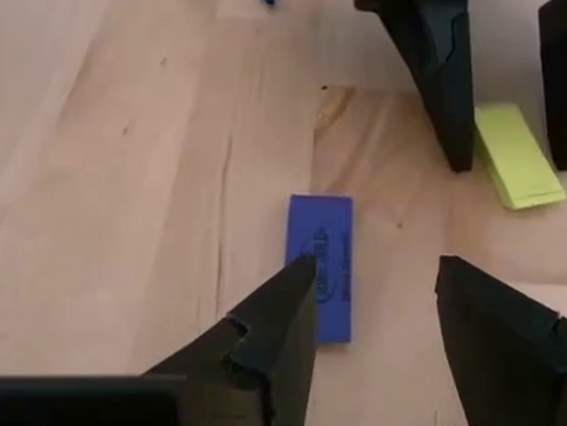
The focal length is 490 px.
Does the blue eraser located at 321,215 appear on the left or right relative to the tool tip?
Left.
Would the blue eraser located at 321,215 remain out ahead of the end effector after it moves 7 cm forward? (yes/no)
No.
